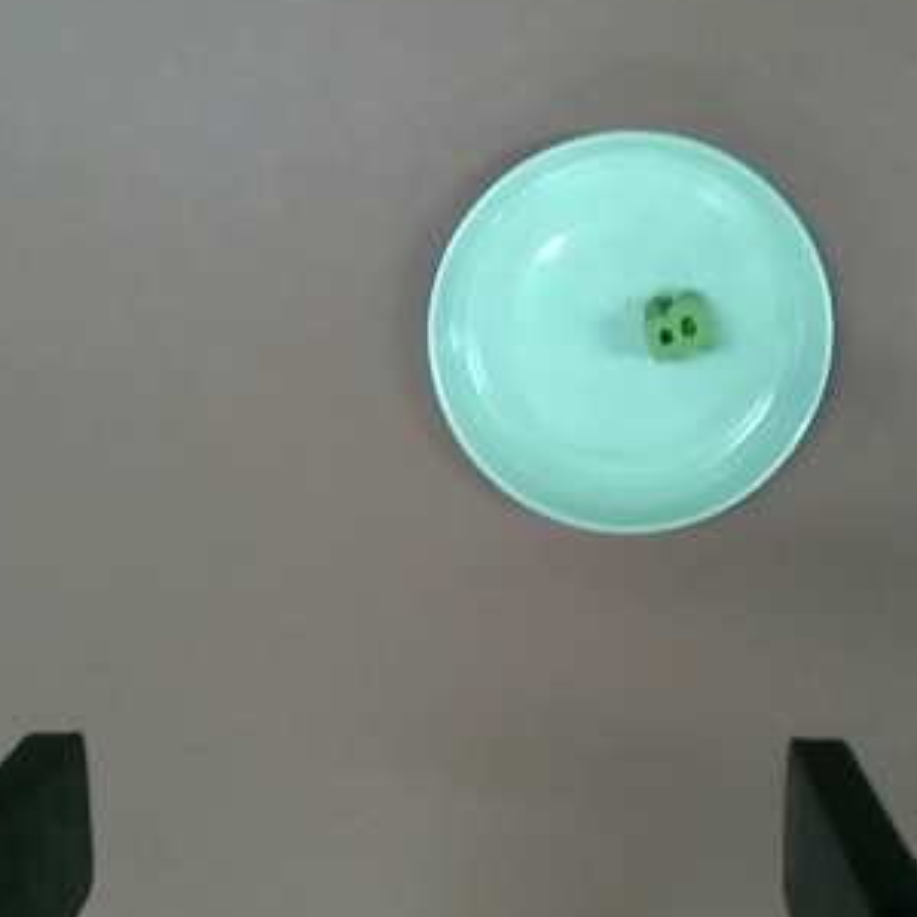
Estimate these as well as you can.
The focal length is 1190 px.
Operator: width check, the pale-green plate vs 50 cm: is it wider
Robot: no
